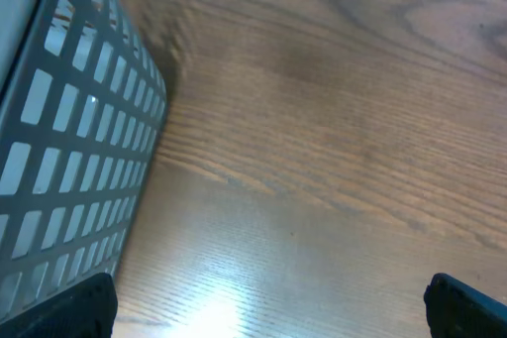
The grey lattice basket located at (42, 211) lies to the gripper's left.
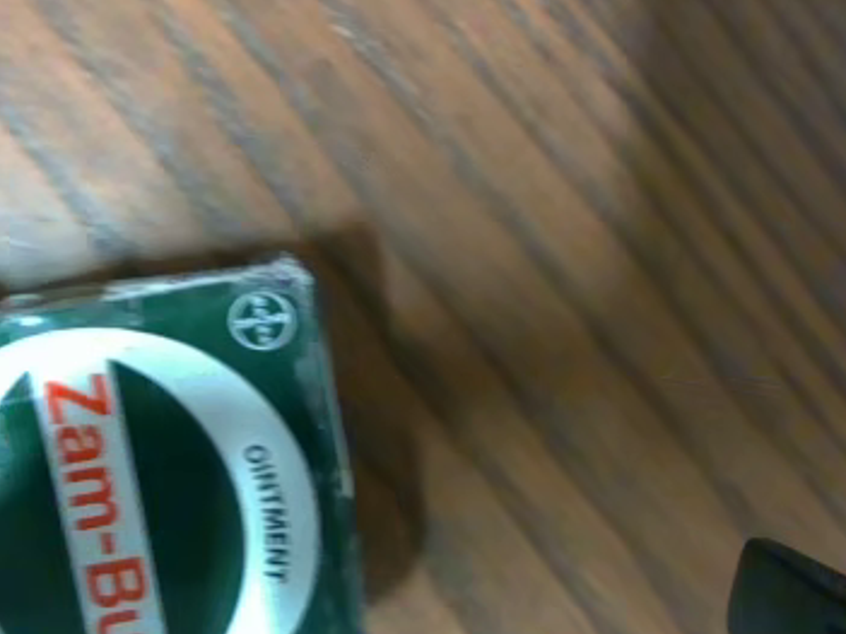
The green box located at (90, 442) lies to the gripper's left.
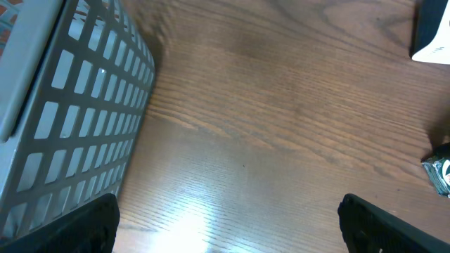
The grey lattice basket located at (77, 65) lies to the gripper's left.
